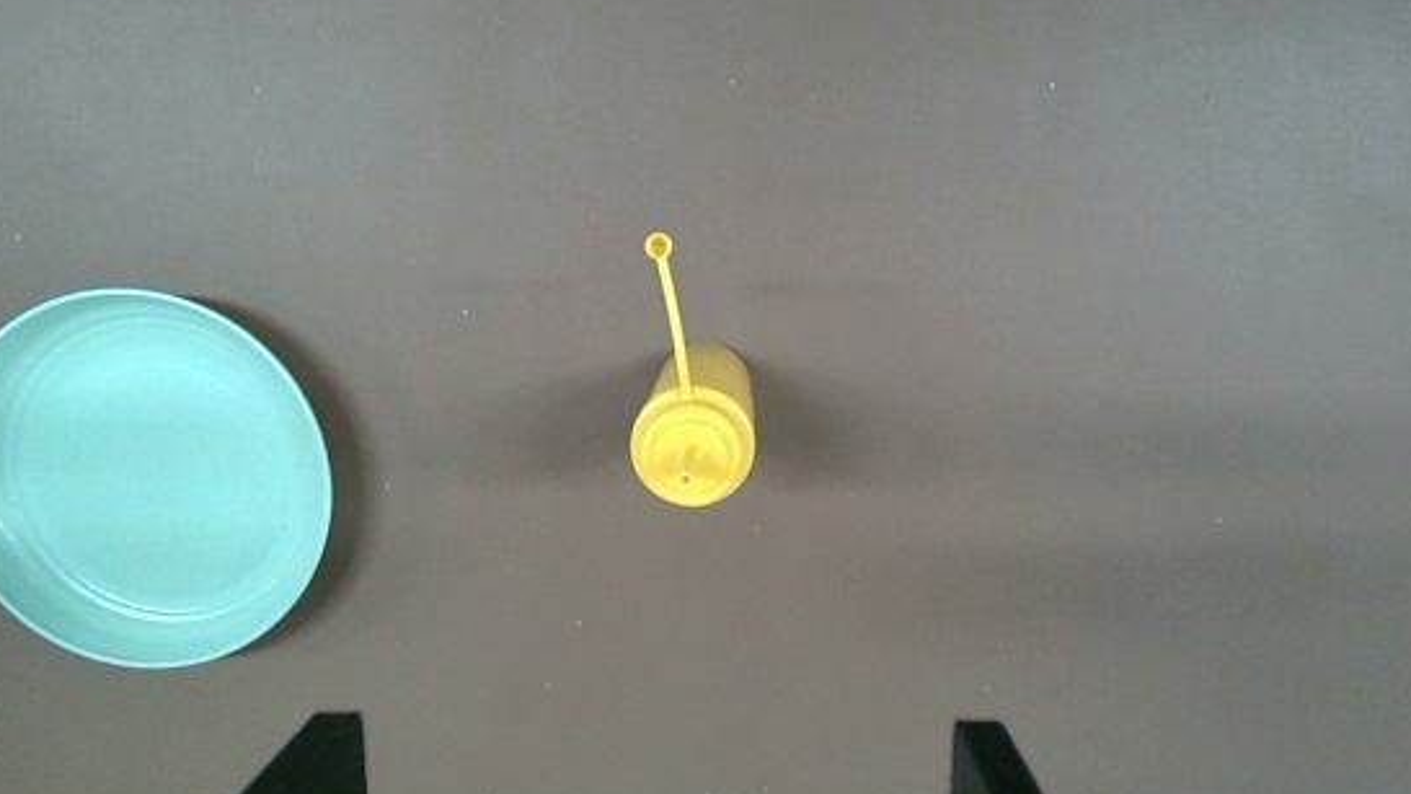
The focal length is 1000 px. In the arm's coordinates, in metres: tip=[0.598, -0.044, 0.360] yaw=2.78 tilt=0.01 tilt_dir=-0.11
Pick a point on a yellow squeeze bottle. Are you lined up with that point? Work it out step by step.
Yellow squeeze bottle: at (693, 425)
Where the gripper would land: (705, 474)
Gap right in the picture ~ -0.004 m
Gap up in the picture ~ 0.018 m
Picture right, in the arm's axes = (cos(yaw), sin(yaw)) = (cos(2.78), sin(2.78)) = (-0.935, 0.354)
Picture up, in the arm's axes = (-sin(yaw), cos(yaw)) = (-0.354, -0.935)
Move = gap right * picture right + gap up * picture up = -0.004 * (-0.935, 0.354) + 0.018 * (-0.354, -0.935) = (-0.003, -0.018) m
Goal = tip + move = (0.598, -0.044) + (-0.003, -0.018) = (0.595, -0.062) m
Length of the move = sqrt((-0.003)**2 + (-0.018)**2) = 0.018 m
Lined up (within 0.02 m)? 0.018 < 0.02, so yes
